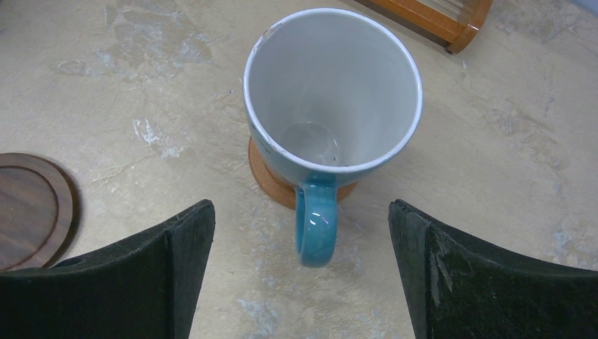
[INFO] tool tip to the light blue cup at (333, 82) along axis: 77 millimeters
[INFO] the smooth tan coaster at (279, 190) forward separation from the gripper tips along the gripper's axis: 50 millimeters
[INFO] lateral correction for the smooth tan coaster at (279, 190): left
